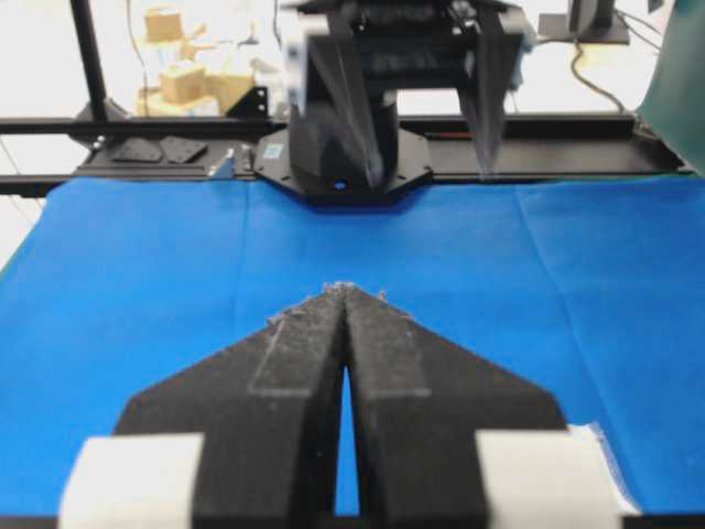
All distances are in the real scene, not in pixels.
the spot at (278, 234) to the spot at (491, 303) straight line: 23.6 cm
depth of the spot at (278, 234): 74.3 cm
the spot at (491, 303) distance from lens: 64.1 cm
sensor-to-spot at (488, 304) distance: 64.0 cm
viewer distance to the spot at (456, 229): 75.2 cm
the spot at (76, 352) observed depth: 58.4 cm
depth reading for the spot at (525, 316): 62.6 cm
